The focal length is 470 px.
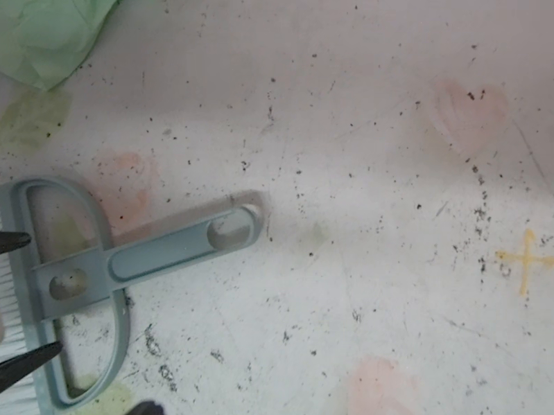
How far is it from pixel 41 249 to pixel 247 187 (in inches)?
4.38

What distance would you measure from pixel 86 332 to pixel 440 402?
0.17m

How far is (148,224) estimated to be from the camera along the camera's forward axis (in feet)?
0.83

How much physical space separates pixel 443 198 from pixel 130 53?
6.73 inches

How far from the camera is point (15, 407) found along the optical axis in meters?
0.28

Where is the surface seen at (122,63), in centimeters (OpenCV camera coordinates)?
(-7.4, -6.9, 25.7)

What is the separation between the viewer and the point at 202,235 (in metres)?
0.24

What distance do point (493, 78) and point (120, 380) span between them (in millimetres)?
222

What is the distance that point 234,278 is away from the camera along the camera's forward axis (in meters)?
0.24

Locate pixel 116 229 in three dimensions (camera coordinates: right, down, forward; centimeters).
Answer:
(-7.4, 0.9, 25.9)

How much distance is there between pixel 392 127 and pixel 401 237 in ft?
0.15

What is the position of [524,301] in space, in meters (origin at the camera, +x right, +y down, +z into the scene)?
(0.107, 0.039, 0.187)

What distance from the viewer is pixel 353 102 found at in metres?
0.21

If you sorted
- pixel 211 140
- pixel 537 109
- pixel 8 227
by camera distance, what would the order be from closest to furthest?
pixel 537 109
pixel 211 140
pixel 8 227

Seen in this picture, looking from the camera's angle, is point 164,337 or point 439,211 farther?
point 164,337

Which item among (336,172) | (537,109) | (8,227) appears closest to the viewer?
(537,109)

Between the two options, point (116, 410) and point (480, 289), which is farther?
point (116, 410)

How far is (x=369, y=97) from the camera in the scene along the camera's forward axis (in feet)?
0.69

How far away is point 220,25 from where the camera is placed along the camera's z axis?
0.779ft

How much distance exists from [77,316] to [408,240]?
16.8cm

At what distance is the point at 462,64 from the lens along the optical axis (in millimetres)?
194

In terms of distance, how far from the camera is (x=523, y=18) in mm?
184
